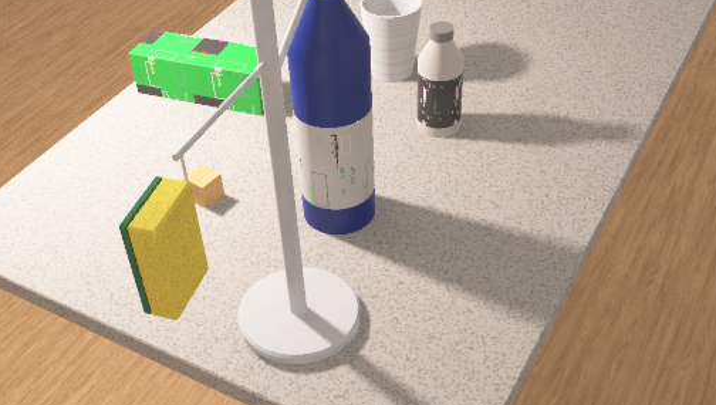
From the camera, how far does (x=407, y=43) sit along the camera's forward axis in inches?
48.29

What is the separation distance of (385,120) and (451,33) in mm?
168

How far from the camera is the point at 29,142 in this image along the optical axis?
270.1 cm

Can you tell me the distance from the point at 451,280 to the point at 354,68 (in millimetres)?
257

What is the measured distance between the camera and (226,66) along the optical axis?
3.919ft

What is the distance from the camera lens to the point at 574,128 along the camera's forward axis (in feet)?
3.815

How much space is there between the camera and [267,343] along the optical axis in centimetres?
87.8

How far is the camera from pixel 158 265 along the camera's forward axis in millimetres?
587

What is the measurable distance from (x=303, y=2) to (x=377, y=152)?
1.306ft

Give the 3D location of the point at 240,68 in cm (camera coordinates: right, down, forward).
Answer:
(-16.3, -18.6, 118.7)

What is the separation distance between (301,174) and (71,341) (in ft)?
4.229

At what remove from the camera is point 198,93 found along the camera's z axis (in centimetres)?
123.5

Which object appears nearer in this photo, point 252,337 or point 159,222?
point 159,222

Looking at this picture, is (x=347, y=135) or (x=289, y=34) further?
(x=347, y=135)

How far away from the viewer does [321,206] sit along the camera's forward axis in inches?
39.28

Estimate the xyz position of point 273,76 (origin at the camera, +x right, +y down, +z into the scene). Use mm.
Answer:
(-71, -106, 716)
